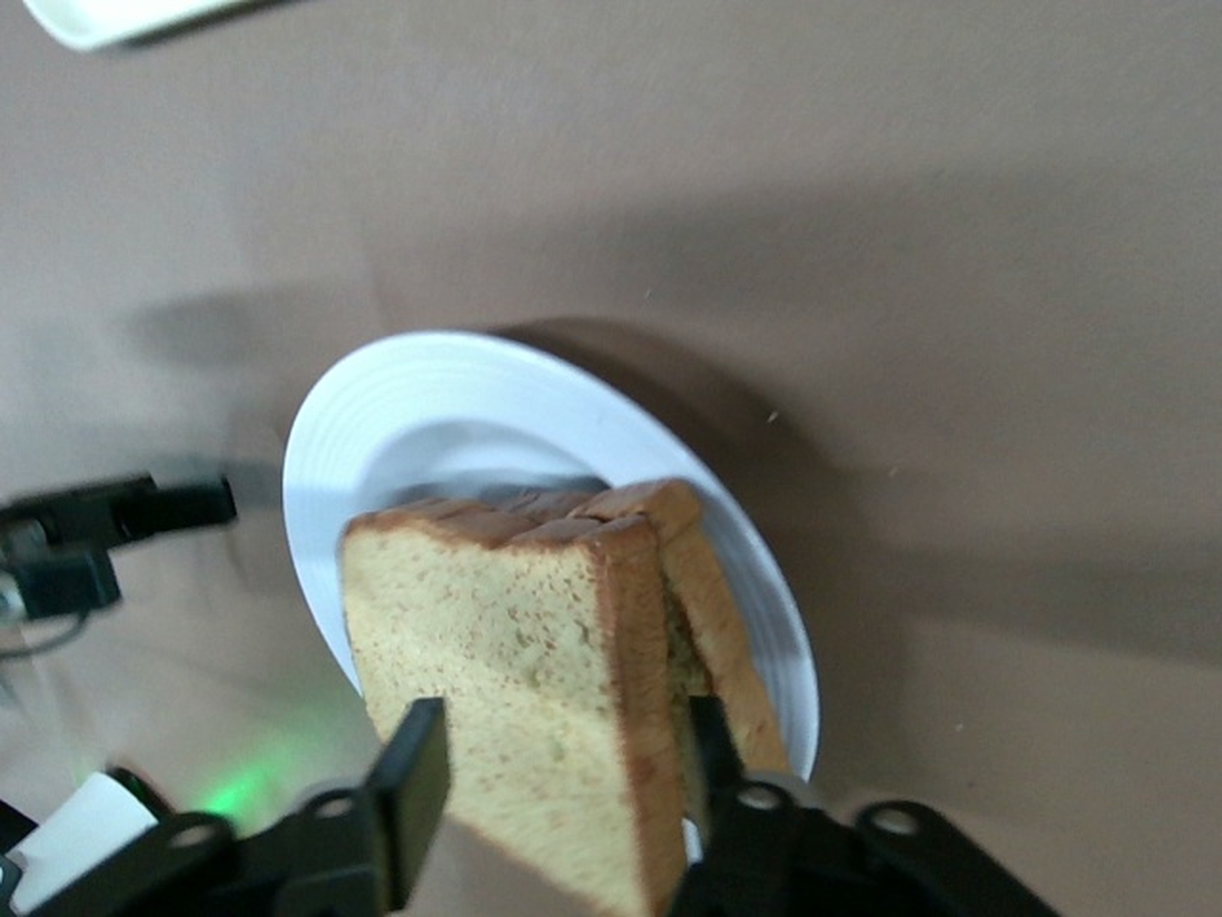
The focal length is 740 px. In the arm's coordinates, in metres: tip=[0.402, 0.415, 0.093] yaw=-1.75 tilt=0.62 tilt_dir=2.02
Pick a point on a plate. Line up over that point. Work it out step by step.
Plate: at (426, 411)
Going straight down, the gripper lands at: (594, 696)
Gap right in the picture ≈ -0.087 m
Gap up in the picture ≈ 0.038 m
Picture right, in the arm's axes = (cos(yaw), sin(yaw)) = (cos(-1.75), sin(-1.75)) = (-0.178, -0.984)
Picture up, in the arm's axes = (-sin(yaw), cos(yaw)) = (0.984, -0.178)
Move = gap right × picture right + gap up × picture up = -0.087 × (-0.178, -0.984) + 0.038 × (0.984, -0.178) = (0.053, 0.079) m
New position = tip + move = (0.402, 0.415) + (0.053, 0.079) = (0.455, 0.494) m
Length of the move = √(0.053² + 0.079²) = 0.095 m
Lined up before moving (within 0.02 m)? 0.095 ≥ 0.02, so no
